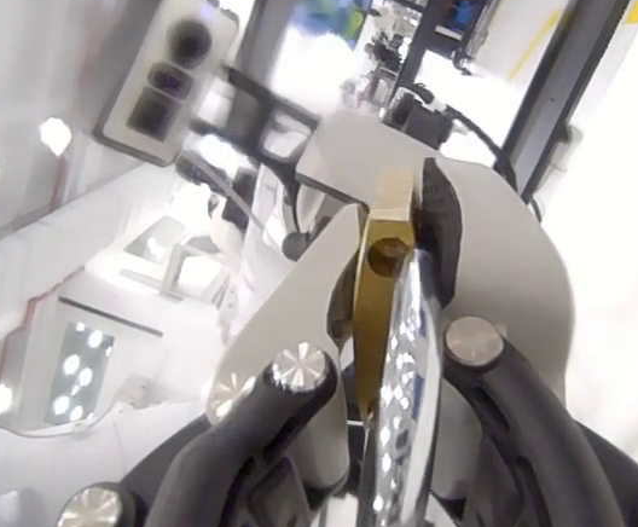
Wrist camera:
(1) Camera distance of pixel 19,91 (meters)?
Solution: 4.84 m.
(2) Depth estimate for pixel 97,317, please. [meters]
Solution: 5.80 m.
(3) ok so pixel 33,236 and pixel 533,90, which one is further away from the camera in this shot
Solution: Pixel 33,236.
(4) Determine whether pixel 59,250 or pixel 357,300 is closer to the camera.
Solution: Pixel 357,300.
